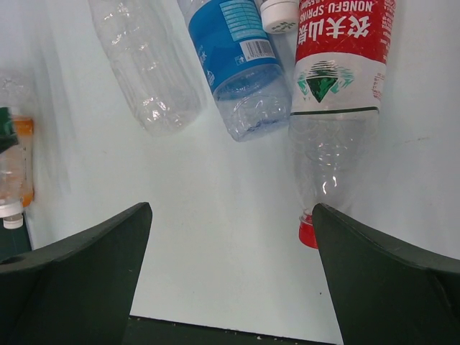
- my fingertips and the blue-capped bottle at (243, 72): how far apart, in centimeters?
- The blue-capped bottle at (243, 72) is 11.5 cm away.
- How far is the white cap at (280, 14) from me, looking through this camera, in centimeters?
- Its depth is about 20.9 cm.
- The gripper must shift which way to line up with the white cap at (280, 14), left or right?
- My answer: right.
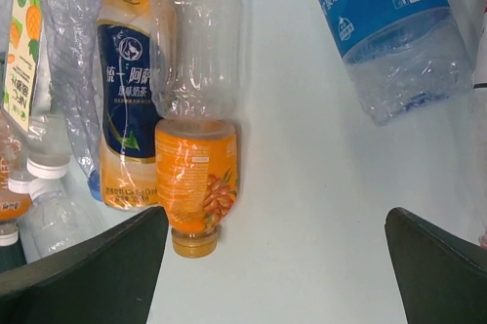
- my fingertips and the orange bottle at (197, 149): how far apart, in centimeters?
- The orange bottle at (197, 149) is 15.0 cm away.
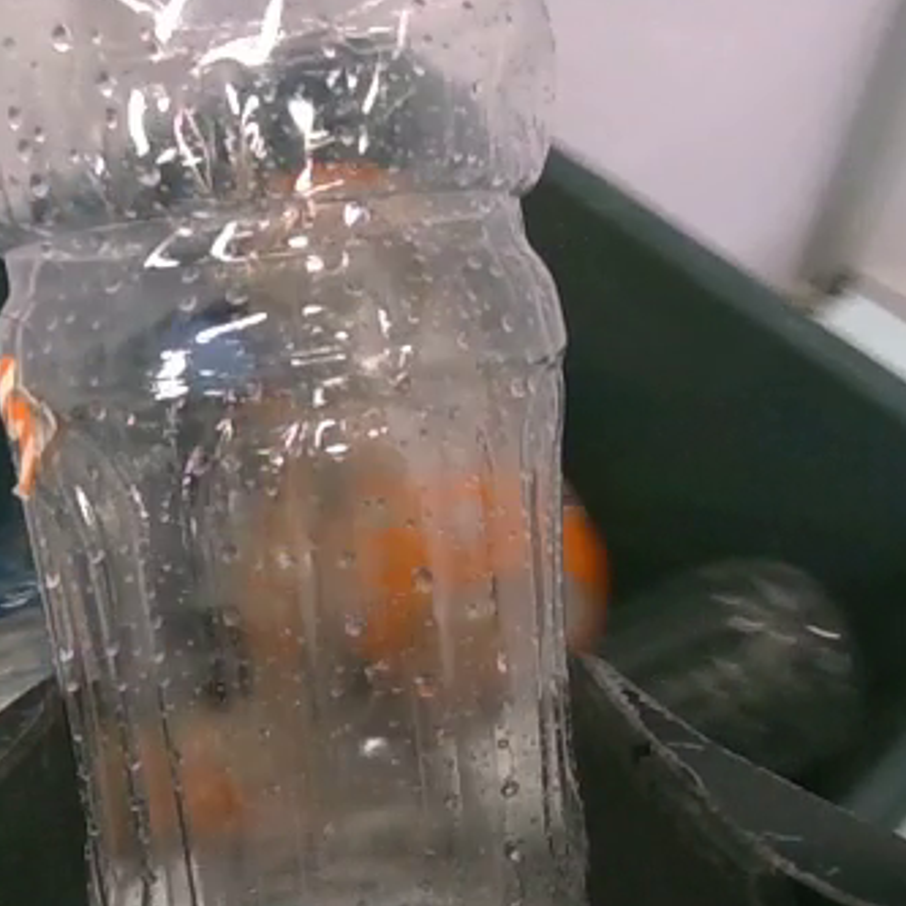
- my fingertips and the bottle at (251, 121): how far apart, in centimeters?
- The bottle at (251, 121) is 7.5 cm away.
